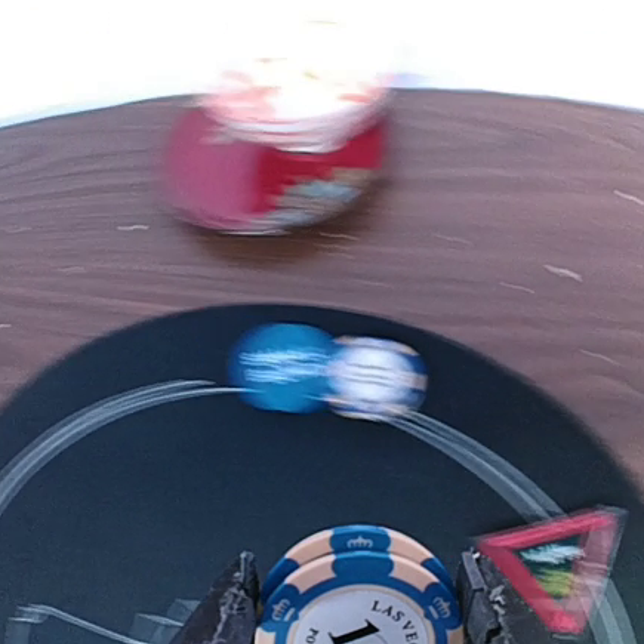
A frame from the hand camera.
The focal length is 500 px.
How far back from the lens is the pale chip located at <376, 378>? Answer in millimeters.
About 248 mm
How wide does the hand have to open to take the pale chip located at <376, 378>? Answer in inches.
About 2.0 in
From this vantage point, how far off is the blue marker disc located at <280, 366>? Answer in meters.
About 0.260 m
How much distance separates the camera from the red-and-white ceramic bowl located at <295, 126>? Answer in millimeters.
About 263 mm
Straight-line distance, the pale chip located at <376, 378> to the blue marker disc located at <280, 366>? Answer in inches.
About 2.0 in
